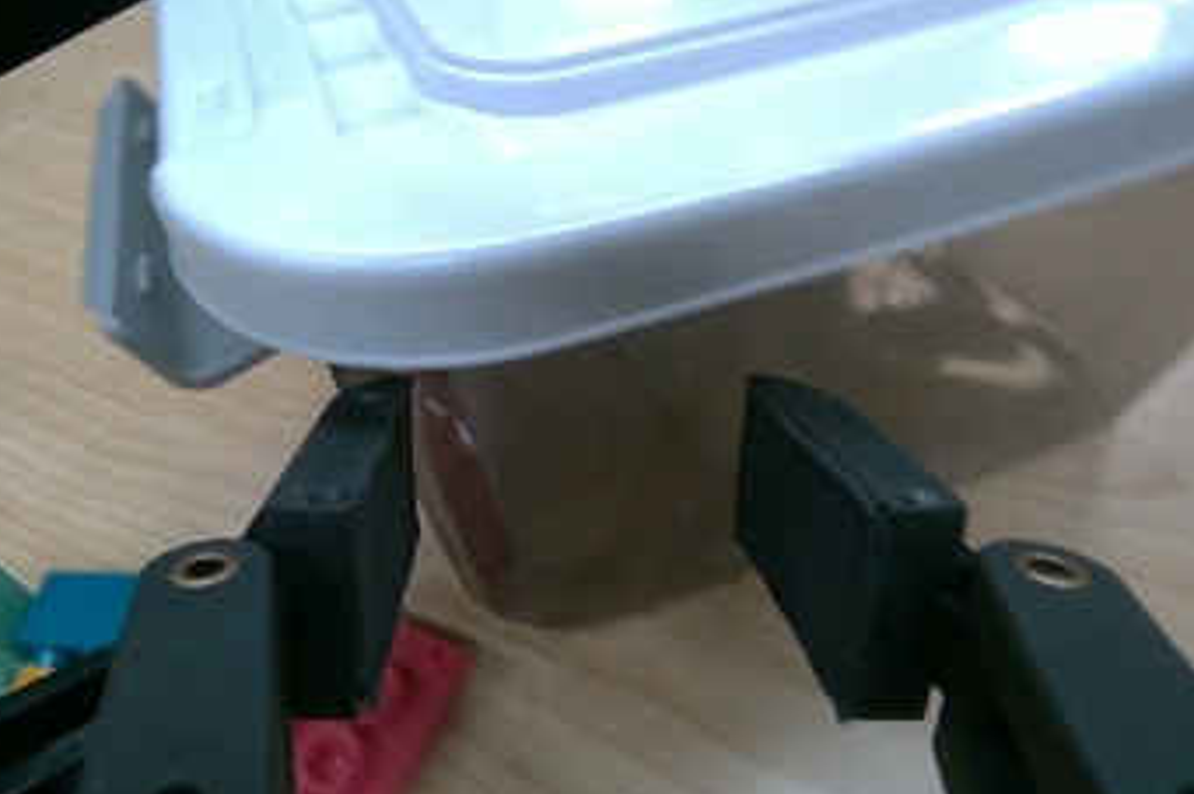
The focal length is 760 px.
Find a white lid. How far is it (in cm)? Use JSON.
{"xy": [498, 162], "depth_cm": 8.2}
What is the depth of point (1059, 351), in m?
0.166
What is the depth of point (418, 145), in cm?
8.6
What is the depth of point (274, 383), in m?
0.252
